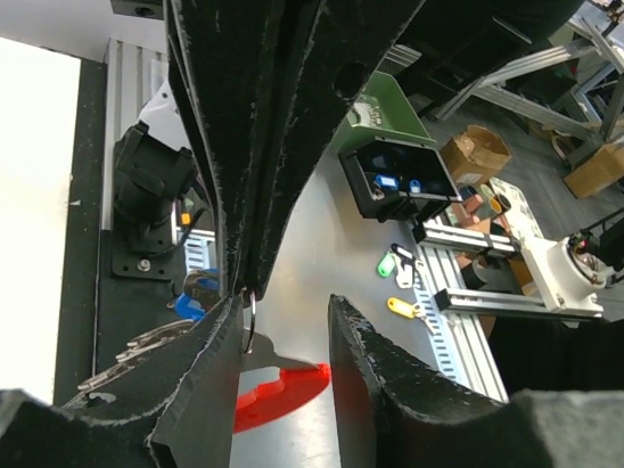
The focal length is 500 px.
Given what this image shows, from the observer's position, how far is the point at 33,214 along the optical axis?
0.52 m

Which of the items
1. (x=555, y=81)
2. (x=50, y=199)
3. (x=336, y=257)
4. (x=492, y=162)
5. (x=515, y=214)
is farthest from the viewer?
(x=555, y=81)

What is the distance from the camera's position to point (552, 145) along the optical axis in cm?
393.1

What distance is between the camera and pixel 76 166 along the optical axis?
582mm

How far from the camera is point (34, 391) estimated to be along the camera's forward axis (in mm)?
423

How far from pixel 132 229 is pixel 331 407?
1.016 feet

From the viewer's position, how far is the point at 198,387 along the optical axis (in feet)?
0.26

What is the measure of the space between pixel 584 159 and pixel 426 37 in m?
2.45

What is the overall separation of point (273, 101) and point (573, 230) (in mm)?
3587

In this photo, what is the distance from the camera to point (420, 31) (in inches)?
73.96

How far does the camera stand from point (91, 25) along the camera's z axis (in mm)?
706

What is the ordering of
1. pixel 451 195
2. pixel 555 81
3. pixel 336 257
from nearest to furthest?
pixel 336 257 < pixel 451 195 < pixel 555 81

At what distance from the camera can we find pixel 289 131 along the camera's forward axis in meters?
0.12

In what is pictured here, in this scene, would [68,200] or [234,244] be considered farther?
[68,200]

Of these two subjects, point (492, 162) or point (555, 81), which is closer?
point (492, 162)

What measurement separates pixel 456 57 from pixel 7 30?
5.058 feet

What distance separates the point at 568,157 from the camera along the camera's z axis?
3848mm

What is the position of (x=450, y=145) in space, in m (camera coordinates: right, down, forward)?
(0.727, -0.467, 2.641)

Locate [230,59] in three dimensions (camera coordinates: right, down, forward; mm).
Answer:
(-17, -37, 105)

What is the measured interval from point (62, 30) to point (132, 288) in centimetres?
42.7

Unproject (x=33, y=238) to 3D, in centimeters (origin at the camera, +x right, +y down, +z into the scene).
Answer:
(-29.1, 0.5, 50.2)

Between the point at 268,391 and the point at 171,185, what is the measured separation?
330mm

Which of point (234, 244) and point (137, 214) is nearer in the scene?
point (234, 244)
